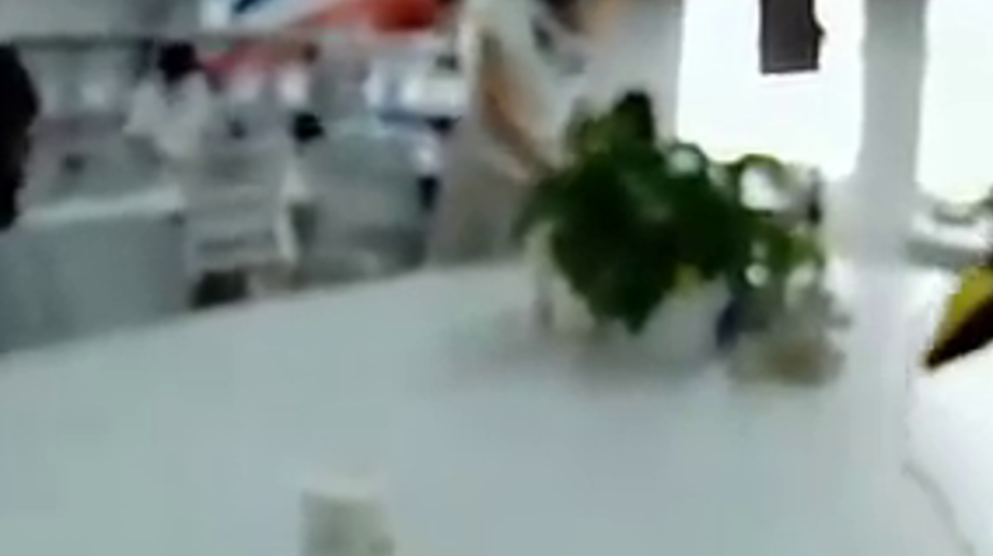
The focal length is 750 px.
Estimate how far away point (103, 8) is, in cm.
416.9
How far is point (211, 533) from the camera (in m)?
0.526
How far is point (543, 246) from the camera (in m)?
0.968
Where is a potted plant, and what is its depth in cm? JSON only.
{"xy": [655, 229], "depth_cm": 82.4}
